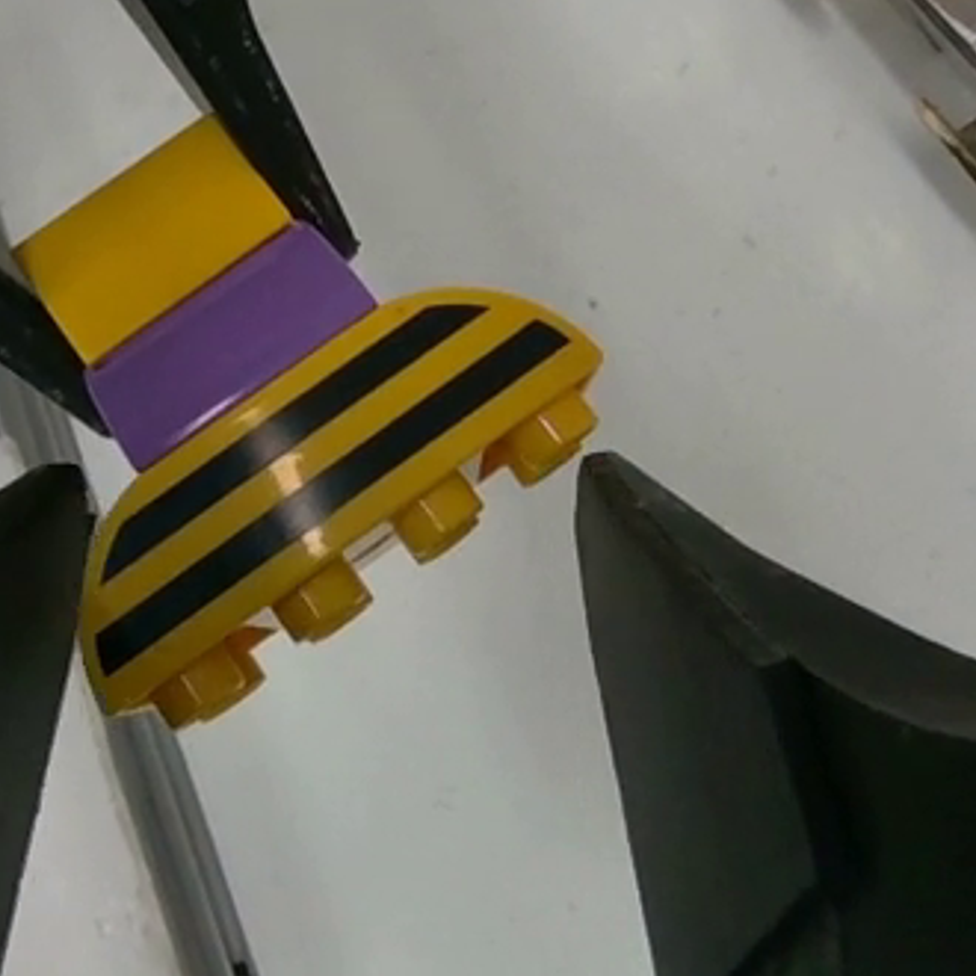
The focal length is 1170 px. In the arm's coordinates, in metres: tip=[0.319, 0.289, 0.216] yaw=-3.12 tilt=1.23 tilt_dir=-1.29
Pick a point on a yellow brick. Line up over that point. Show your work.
Yellow brick: pixel (184, 211)
Where the gripper would land: (331, 481)
Error right in the image ~ -0.008 m
Error up in the image ~ 0.033 m
Image right, in the arm's axes = (cos(yaw), sin(yaw)) = (cos(-3.12), sin(-3.12)) = (-1.000, -0.022)
Image up, in the arm's axes = (-sin(yaw), cos(yaw)) = (0.022, -1.000)
Move = error right * image right + error up * image up = -0.008 * (-1.000, -0.022) + 0.033 * (0.022, -1.000) = (0.009, -0.033) m
Target = tip + move = (0.319, 0.289) + (0.009, -0.033) = (0.328, 0.256) m
Distance to move = sqrt(0.009**2 + (-0.033)**2) = 0.034 m
Lined up already (within 0.02 m)? 0.034 >= 0.02, so no
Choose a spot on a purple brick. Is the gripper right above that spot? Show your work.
Purple brick: pixel (291, 294)
Where the gripper would land: (331, 481)
Error right in the image ~ 0.010 m (measured in the arm's xy plane; from this camera angle, the point appears left of the landing spot)
Error up in the image ~ 0.018 m
Image right, in the arm's axes = (cos(yaw), sin(yaw)) = (cos(-3.12), sin(-3.12)) = (-1.000, -0.022)
Image up, in the arm's axes = (-sin(yaw), cos(yaw)) = (0.022, -1.000)
Move = error right * image right + error up * image up = 0.010 * (-1.000, -0.022) + 0.018 * (0.022, -1.000) = (-0.010, -0.018) m
Target = tip + move = (0.319, 0.289) + (-0.010, -0.018) = (0.309, 0.271) m
Distance to move = sqrt((-0.010)**2 + (-0.018)**2) = 0.021 m
Lined up (within 0.02 m)? 0.021 >= 0.02, so no
